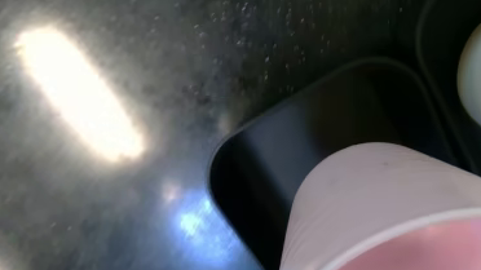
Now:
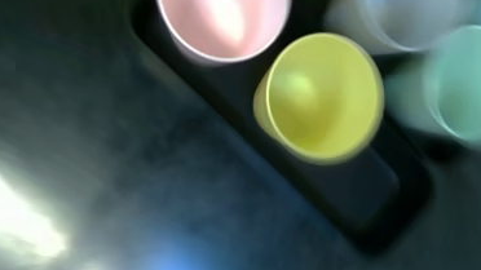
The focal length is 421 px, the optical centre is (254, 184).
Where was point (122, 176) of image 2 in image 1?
out of view
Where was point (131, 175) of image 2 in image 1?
out of view
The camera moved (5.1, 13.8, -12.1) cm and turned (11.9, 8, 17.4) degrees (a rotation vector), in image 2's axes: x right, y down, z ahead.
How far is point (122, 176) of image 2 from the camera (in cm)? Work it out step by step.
In image 1: out of view, so can't triangulate
Depth: about 31.9 cm
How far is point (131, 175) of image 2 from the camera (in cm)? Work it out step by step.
In image 1: out of view, so can't triangulate
Depth: about 32.1 cm
